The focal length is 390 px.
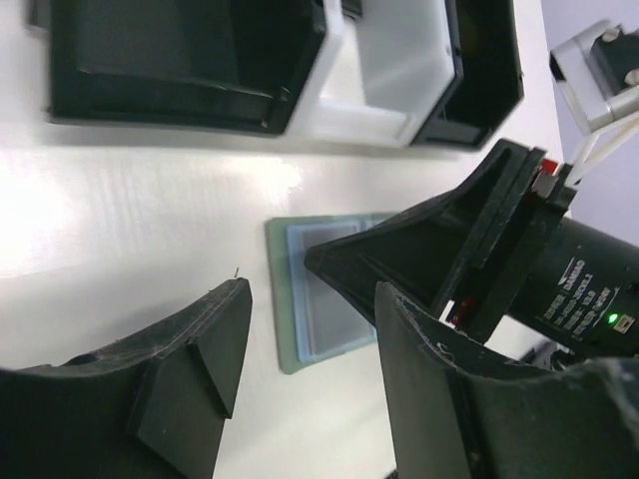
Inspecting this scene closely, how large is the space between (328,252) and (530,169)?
0.105 meters

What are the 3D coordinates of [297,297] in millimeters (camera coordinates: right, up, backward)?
(-18, -37, -266)

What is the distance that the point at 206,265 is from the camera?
22.9cm

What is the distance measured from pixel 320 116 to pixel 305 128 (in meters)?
0.014

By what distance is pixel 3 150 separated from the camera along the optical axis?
0.172 metres

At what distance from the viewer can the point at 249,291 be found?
0.482 ft

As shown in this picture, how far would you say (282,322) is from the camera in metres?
0.259

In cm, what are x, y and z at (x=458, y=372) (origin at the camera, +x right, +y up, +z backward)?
(2.2, -2.1, -6.2)

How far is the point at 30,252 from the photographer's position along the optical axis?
0.576 feet

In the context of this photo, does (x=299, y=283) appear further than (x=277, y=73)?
Yes

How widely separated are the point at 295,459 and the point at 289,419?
2.8 centimetres

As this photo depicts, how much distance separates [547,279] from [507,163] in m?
0.058

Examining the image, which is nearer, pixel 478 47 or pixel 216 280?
pixel 216 280

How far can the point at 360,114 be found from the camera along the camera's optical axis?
0.860ft

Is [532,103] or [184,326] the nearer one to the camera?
[184,326]

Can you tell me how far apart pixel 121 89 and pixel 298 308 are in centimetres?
16.4

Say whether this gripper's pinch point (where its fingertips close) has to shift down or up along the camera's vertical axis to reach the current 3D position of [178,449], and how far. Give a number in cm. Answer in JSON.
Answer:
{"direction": "down", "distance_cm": 2.6}

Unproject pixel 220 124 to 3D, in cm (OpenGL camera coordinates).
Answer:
(-5.5, 6.3, -20.8)

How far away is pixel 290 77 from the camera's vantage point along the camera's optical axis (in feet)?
0.694

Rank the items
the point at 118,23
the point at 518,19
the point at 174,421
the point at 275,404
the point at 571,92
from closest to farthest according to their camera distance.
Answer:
the point at 174,421 → the point at 571,92 → the point at 118,23 → the point at 275,404 → the point at 518,19

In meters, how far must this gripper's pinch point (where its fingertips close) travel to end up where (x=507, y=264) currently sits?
0.086

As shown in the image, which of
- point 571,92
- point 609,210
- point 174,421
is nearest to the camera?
point 174,421

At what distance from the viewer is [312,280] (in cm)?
27.4

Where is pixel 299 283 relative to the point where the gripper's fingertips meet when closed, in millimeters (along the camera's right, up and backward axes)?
(-12, -11, -118)

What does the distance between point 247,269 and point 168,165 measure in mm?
77

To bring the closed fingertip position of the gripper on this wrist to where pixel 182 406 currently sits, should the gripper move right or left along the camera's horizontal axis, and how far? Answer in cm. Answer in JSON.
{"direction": "left", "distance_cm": 2.5}

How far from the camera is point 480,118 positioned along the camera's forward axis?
0.381 metres
